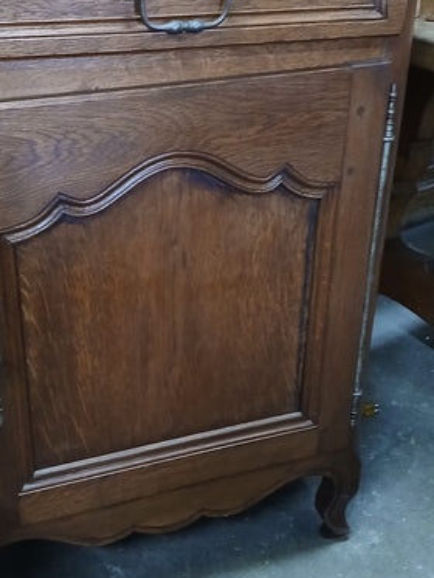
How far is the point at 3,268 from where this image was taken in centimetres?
88

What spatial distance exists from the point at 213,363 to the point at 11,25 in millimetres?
477

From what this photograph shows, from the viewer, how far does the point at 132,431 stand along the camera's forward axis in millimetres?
1046

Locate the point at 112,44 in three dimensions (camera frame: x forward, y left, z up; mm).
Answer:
(803, 97, 229)

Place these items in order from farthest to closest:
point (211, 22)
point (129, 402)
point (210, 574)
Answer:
point (210, 574), point (129, 402), point (211, 22)

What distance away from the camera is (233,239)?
0.99 meters

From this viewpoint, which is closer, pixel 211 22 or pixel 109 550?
pixel 211 22

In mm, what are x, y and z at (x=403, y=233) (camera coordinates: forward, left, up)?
(2134, -447, 135)

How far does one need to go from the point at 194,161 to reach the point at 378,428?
2.48 ft

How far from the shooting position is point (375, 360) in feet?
5.51

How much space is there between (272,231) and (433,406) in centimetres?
70

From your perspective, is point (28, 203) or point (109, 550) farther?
point (109, 550)

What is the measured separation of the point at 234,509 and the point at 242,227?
1.31 ft

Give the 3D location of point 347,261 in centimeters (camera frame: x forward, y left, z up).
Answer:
(107, -16, 3)

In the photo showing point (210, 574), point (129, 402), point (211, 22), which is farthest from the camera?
point (210, 574)

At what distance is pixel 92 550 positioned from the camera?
124cm

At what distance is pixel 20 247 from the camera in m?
0.87

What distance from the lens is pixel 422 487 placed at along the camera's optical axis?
139cm

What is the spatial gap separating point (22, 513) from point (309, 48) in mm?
615

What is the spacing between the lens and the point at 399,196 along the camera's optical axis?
1.68 meters

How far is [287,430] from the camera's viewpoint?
3.75ft

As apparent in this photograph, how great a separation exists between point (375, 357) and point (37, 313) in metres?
0.92

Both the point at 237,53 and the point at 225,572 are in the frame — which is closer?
the point at 237,53
